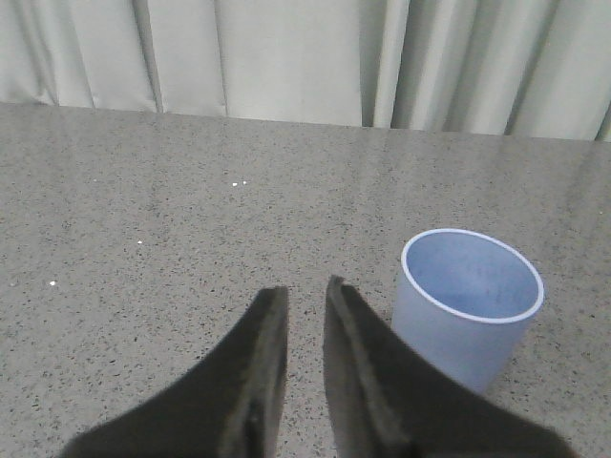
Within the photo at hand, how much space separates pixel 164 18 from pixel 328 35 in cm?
20.4

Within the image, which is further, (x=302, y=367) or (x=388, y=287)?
(x=388, y=287)

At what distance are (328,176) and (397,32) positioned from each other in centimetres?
22.2

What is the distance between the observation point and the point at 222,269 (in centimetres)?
40.5

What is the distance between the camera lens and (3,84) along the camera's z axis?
0.633 meters

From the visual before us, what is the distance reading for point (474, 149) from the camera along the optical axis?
25.30 inches

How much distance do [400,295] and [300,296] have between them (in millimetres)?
129

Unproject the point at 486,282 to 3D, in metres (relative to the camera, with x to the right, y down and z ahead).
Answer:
(0.117, 0.049, 0.305)

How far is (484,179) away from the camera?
0.575m

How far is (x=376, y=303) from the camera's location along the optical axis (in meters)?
0.386

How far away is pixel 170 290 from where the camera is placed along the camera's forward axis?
0.380 meters

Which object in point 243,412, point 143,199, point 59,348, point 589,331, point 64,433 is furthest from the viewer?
point 143,199

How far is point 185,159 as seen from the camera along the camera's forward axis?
557mm

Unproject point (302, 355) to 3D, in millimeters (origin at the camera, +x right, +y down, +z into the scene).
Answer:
(-3, 106, 338)

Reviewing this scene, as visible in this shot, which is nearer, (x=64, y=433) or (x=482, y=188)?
(x=64, y=433)

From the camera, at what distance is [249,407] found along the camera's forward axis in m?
0.065

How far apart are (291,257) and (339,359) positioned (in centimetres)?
33.3

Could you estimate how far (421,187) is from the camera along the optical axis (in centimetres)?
54.8

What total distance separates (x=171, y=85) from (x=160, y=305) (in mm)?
365

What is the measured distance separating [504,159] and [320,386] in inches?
17.27

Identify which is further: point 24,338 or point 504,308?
point 24,338

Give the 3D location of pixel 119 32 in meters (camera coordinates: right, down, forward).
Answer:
(-0.233, -0.219, 0.589)

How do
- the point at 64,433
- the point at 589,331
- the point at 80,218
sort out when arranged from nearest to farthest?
the point at 64,433 < the point at 589,331 < the point at 80,218
